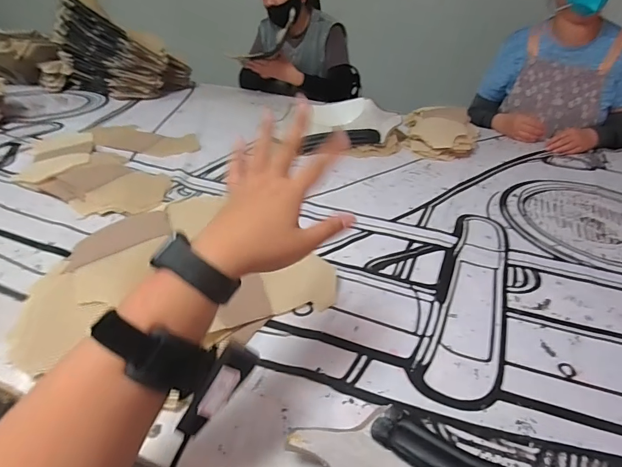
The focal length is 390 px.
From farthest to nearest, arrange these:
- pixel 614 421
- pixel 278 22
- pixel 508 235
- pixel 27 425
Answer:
pixel 278 22, pixel 508 235, pixel 614 421, pixel 27 425

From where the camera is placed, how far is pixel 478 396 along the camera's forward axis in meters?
0.422

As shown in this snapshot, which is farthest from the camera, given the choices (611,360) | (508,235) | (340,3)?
(340,3)

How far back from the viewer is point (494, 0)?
1.896 meters

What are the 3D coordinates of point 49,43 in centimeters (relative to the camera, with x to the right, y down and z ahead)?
(-95.2, -70.4, 158.9)

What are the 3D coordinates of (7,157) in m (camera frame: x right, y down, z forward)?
(-0.704, -0.179, 1.028)

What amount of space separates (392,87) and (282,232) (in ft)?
7.406

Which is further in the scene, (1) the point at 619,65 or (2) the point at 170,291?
(1) the point at 619,65

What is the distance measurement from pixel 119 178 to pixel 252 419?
630 mm

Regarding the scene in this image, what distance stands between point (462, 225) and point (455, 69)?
1774mm

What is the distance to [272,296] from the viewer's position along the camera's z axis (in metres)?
0.554

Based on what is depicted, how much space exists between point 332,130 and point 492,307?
65.1cm

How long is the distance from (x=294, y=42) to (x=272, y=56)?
277 millimetres

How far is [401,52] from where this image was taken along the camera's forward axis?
87.54 inches

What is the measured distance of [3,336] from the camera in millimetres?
528

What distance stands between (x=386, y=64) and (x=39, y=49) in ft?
5.411

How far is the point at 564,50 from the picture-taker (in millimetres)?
1217

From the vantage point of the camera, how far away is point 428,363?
1.511 feet

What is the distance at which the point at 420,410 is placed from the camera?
1.355ft

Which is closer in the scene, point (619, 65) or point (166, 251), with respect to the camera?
point (166, 251)

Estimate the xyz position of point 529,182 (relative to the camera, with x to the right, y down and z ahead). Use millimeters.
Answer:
(535, -124, 887)

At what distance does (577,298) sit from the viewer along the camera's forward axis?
1.771 ft

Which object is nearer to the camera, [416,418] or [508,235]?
[416,418]
